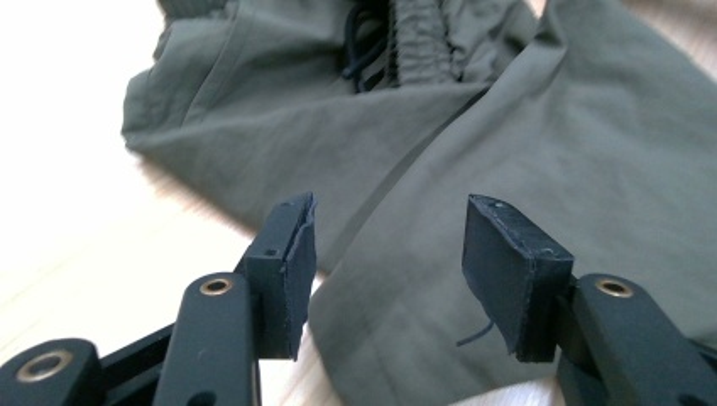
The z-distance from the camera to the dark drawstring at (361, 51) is 20.0cm.
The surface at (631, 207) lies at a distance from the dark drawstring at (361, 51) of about 15.1cm.
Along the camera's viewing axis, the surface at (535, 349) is 7.3cm out.
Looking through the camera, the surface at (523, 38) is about 21.3cm away.
